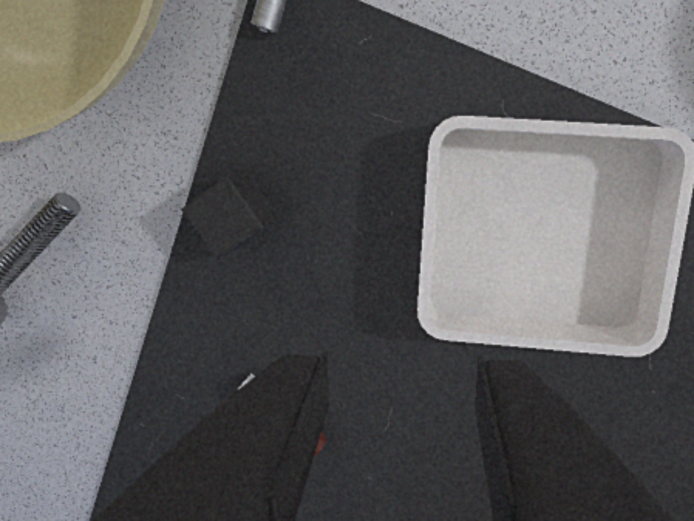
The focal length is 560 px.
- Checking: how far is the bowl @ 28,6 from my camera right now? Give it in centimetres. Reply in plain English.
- The bowl @ 28,6 is at a depth of 24.6 centimetres.
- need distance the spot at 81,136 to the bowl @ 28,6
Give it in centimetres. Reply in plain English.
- The distance of the spot at 81,136 from the bowl @ 28,6 is about 5.4 centimetres.
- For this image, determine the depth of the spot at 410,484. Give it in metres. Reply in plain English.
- Measured from the camera, the spot at 410,484 is 0.261 metres away.
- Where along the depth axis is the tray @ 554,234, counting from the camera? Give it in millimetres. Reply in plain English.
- The depth of the tray @ 554,234 is 221 millimetres.
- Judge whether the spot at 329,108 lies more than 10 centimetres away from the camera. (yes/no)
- Yes
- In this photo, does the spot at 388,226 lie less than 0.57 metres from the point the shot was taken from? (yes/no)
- Yes
